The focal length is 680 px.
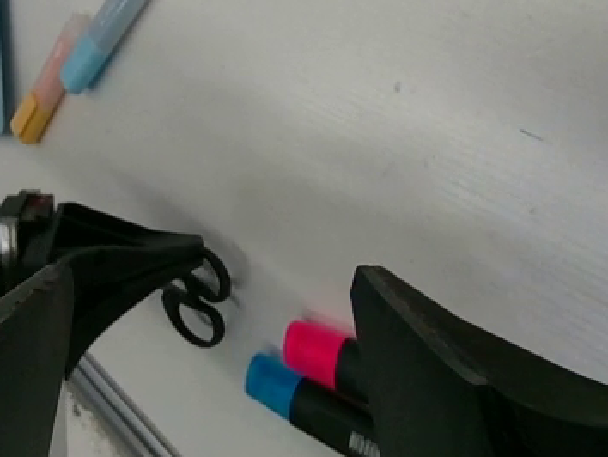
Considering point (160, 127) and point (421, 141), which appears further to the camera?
point (160, 127)

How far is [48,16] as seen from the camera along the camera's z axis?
0.47 m

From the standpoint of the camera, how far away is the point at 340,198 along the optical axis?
13.04 inches

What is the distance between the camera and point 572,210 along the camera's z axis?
26.7 centimetres

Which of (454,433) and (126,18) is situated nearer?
(454,433)

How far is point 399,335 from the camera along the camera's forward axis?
116 mm

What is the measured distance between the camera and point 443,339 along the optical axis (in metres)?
0.10

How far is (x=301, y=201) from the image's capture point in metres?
0.35

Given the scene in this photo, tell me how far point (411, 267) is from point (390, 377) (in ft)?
0.64

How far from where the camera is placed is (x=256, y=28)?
350 mm

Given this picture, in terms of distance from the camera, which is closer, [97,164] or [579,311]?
[579,311]

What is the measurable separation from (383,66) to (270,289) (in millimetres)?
133

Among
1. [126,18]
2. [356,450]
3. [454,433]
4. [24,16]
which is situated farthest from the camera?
[24,16]

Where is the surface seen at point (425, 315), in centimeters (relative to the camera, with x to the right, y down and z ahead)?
(1.9, 1.4, 11.3)

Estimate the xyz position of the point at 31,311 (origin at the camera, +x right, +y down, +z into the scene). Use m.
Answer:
(-0.047, 0.015, 0.114)

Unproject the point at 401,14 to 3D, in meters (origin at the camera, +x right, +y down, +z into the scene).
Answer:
(0.042, -0.094, 0.298)

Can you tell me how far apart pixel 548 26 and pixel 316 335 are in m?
0.17

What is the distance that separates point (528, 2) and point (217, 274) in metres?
0.21

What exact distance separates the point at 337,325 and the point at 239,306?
67mm

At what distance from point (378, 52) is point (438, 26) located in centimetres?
3.0

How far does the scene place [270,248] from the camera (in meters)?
0.36

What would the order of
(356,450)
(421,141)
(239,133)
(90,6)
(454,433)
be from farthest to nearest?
(90,6), (239,133), (356,450), (421,141), (454,433)

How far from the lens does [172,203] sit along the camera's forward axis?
1.341 feet
